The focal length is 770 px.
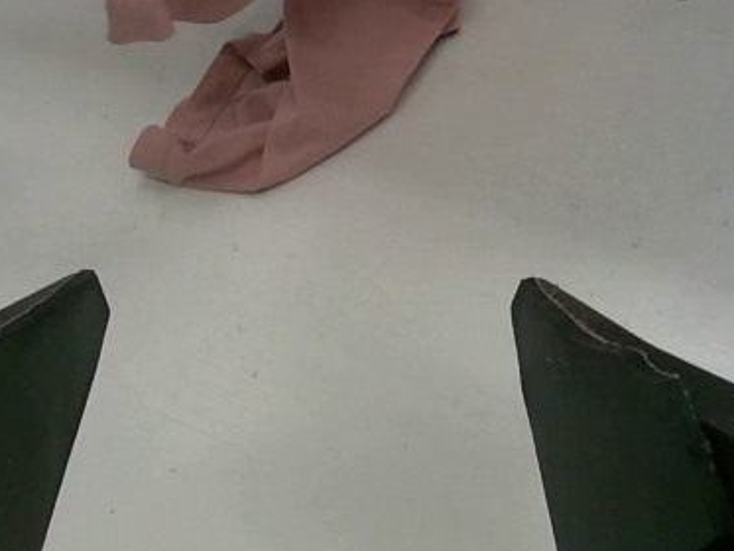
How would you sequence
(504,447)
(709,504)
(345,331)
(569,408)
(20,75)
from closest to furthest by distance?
(709,504)
(569,408)
(504,447)
(345,331)
(20,75)

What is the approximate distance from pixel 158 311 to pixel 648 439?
41.6 centimetres

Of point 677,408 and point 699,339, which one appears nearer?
point 677,408

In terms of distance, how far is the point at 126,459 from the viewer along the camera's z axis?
1.402 feet

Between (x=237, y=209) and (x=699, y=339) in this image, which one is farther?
(x=237, y=209)

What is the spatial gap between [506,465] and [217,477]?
14.9 cm

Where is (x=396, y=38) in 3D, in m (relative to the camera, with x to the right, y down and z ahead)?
(0.020, -0.158, 0.503)

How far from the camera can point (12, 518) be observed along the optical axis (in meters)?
0.111

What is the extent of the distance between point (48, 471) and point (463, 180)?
37.4 cm

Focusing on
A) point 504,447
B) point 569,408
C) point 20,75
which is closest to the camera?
point 569,408

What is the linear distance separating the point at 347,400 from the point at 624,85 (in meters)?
0.259

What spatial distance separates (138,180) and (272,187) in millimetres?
107

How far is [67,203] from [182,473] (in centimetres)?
23.4

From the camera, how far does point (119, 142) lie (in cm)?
56.4

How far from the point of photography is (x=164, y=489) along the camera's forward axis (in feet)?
1.356

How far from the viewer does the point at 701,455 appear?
0.253ft

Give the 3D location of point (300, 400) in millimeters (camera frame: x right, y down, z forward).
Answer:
(-36, 67, 421)

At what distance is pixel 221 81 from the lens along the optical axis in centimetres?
54.2

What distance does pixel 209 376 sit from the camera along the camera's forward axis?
0.441 meters

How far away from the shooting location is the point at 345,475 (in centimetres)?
39.4

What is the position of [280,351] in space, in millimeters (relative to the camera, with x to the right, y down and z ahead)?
(-49, 42, 439)

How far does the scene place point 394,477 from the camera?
38.7cm

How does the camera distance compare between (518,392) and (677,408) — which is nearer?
(677,408)
